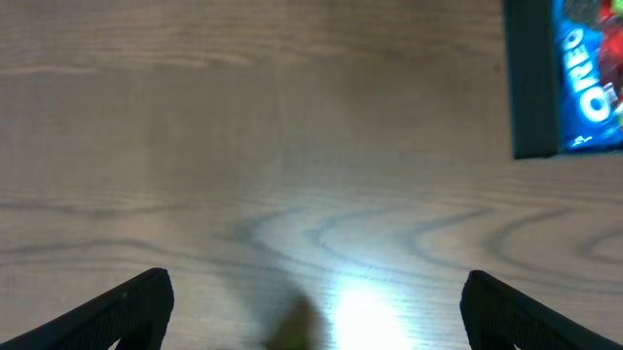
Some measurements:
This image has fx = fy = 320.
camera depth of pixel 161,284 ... 9 cm.
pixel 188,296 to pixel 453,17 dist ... 47 cm.
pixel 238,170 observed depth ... 40 cm.
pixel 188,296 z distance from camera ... 41 cm.
